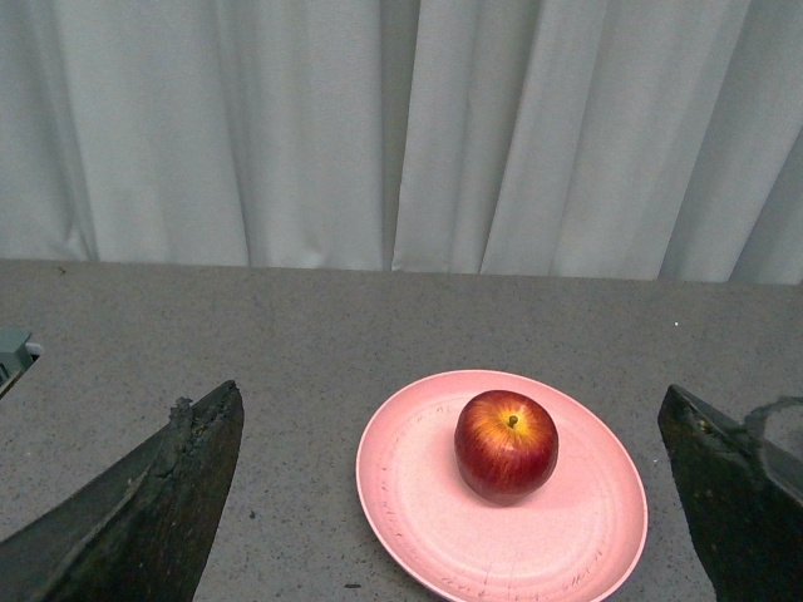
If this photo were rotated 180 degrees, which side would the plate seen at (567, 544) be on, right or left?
left
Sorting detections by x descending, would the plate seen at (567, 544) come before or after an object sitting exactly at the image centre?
before
